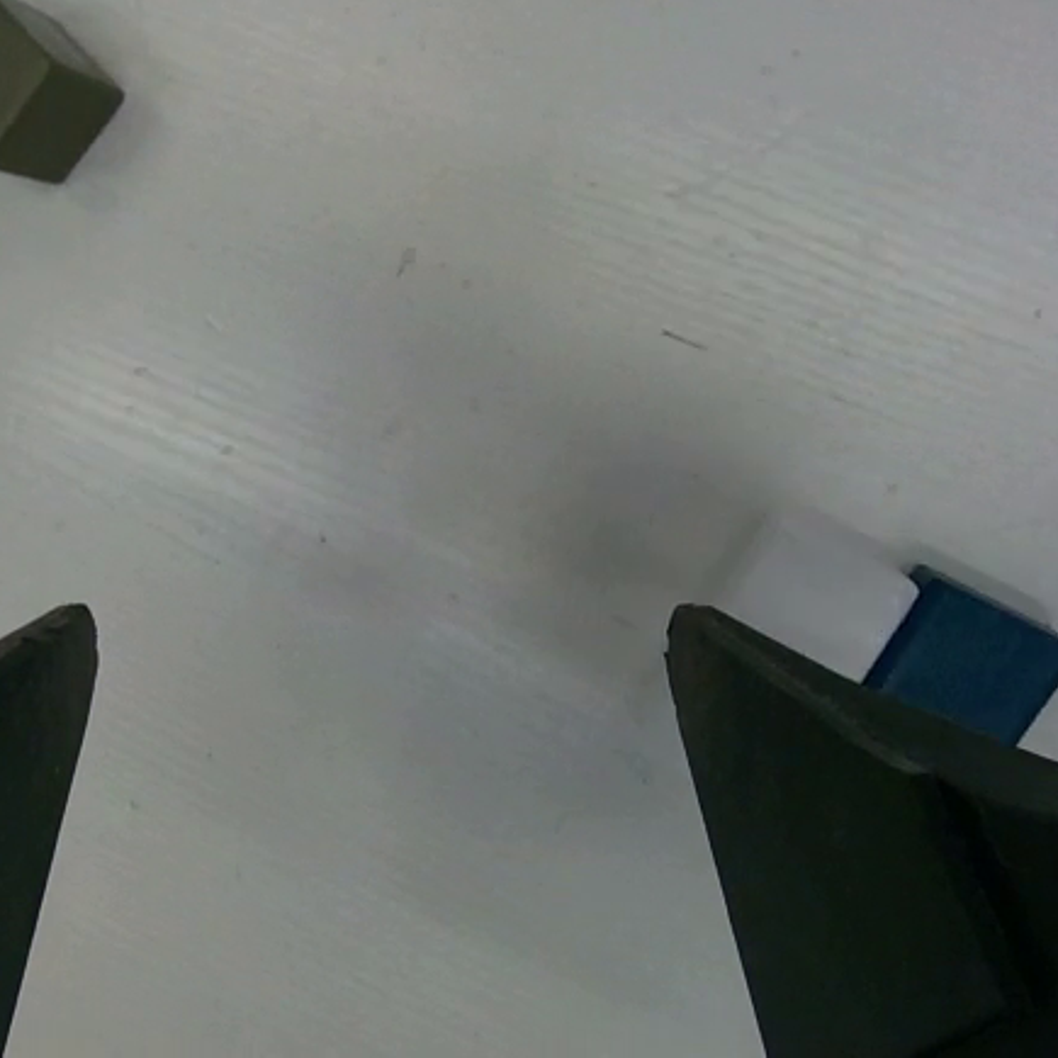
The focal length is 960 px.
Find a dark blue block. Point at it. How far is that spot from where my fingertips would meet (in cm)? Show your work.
Where the fingertips would meet: at (387, 605), depth ≈ 14.9 cm
Dark blue block: at (964, 657), depth ≈ 18.1 cm
Ahead = object depth − fingertip depth = 18.1 − 14.9 = 3.2 cm
Right of the fingertips ≈ 11.0 cm
Down from the fingertips ≈ 1.4 cm
Total distance = √(ahead² + right² + down²) = √(3.2² + 11.0² + 1.4²) = 11.5 cm
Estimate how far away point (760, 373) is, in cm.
19.6
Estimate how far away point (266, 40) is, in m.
0.214
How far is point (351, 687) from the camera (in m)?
0.231
